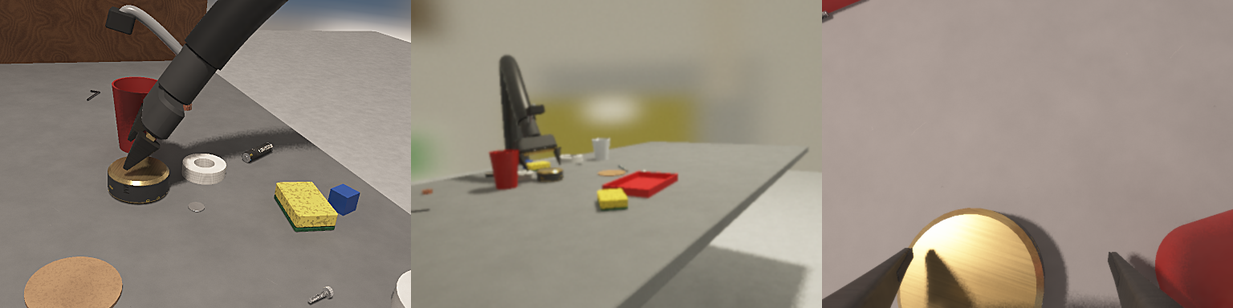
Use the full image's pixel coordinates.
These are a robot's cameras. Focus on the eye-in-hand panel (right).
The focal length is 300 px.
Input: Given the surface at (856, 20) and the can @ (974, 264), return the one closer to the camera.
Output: the can @ (974, 264)
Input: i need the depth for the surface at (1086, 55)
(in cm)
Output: 23.2 cm
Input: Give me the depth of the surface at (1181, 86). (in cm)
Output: 22.0 cm
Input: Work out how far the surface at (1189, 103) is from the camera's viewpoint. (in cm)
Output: 21.7 cm
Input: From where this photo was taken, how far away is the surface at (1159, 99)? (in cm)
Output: 21.9 cm
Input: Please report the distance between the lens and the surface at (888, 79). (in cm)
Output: 24.0 cm
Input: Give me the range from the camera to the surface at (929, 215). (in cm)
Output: 21.2 cm
